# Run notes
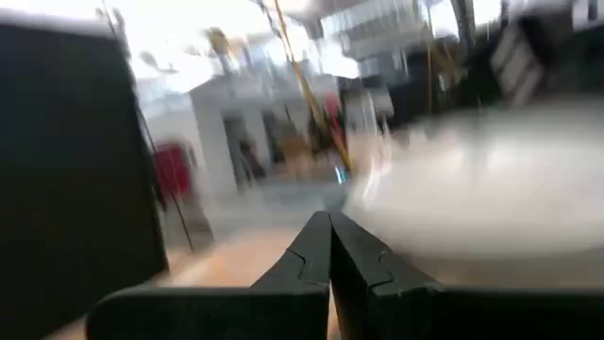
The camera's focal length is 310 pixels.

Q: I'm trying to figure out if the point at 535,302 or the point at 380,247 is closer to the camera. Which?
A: The point at 535,302.
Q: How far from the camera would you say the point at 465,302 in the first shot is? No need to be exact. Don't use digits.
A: Four centimetres.
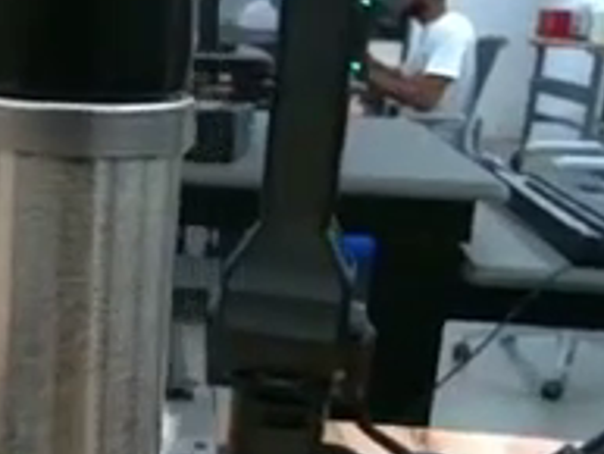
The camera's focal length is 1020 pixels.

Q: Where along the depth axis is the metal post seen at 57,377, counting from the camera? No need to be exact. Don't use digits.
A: Eight centimetres.
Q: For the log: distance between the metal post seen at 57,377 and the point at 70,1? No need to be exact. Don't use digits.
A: Three centimetres.
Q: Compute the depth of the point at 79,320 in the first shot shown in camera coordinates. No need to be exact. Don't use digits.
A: Eighty-eight centimetres.
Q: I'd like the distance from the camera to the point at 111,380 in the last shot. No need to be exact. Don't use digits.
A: Eight centimetres.
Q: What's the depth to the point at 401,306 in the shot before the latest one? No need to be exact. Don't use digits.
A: Five centimetres.
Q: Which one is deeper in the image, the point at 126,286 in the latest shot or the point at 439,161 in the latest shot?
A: The point at 439,161 in the latest shot.
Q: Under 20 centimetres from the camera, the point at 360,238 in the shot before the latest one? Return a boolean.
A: True
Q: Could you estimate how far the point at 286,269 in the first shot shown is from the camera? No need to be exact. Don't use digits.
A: Seven centimetres.
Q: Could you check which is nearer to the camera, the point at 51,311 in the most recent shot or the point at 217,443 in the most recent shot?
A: The point at 51,311 in the most recent shot.
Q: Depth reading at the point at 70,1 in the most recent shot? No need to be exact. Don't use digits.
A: Seven centimetres.
